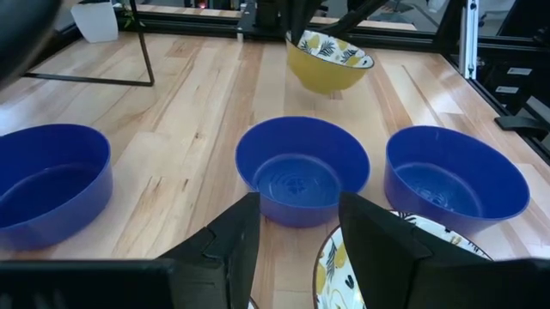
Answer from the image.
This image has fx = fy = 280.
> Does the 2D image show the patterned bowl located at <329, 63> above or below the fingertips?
above
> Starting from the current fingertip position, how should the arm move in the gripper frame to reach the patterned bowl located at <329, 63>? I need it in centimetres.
right: 5.5 centimeters / up: 4.7 centimeters / forward: 27.1 centimeters
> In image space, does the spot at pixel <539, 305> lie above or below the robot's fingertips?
below
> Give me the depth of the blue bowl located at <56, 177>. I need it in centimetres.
27.1 centimeters
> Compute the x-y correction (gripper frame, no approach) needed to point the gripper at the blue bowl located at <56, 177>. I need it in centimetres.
left: 22.8 centimeters / down: 5.6 centimeters
